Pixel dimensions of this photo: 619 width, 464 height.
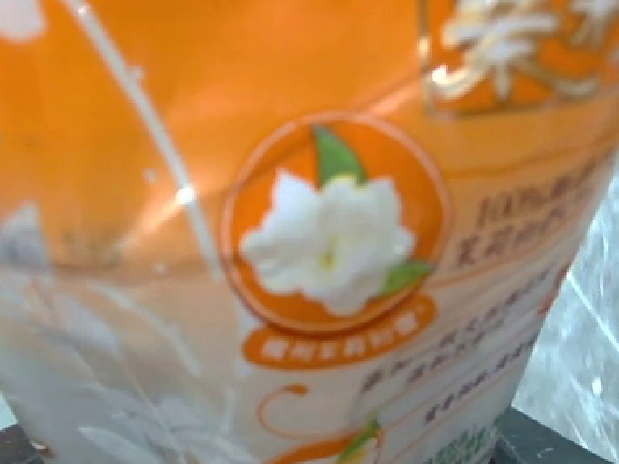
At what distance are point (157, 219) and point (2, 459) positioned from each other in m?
0.060

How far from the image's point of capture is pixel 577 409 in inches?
14.15

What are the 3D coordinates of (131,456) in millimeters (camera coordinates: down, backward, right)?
(24, -66, -19)

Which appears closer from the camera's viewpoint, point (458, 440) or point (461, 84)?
point (461, 84)

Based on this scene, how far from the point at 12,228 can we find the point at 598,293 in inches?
16.25

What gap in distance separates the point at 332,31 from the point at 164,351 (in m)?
0.029

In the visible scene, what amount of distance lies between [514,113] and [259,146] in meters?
0.020

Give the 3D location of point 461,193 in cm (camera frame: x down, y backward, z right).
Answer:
(-0.3, -5.0, 1.2)

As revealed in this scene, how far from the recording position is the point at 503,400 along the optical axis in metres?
0.076

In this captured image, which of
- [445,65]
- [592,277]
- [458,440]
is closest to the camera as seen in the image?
[445,65]

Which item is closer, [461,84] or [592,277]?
[461,84]

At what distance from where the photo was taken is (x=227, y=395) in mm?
55

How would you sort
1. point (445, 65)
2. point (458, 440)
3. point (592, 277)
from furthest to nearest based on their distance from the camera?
point (592, 277), point (458, 440), point (445, 65)

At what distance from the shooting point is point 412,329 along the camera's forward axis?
0.182 feet

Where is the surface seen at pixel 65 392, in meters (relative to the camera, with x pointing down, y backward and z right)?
(0.016, -0.062, -0.024)

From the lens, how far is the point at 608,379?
1.212ft

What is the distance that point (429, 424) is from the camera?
2.61 inches

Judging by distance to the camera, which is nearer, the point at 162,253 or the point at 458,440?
the point at 162,253

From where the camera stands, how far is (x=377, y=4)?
4.5 centimetres

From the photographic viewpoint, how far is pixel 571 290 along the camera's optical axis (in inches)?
15.88

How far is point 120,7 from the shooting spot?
4.4 centimetres

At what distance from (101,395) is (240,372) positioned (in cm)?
1.6
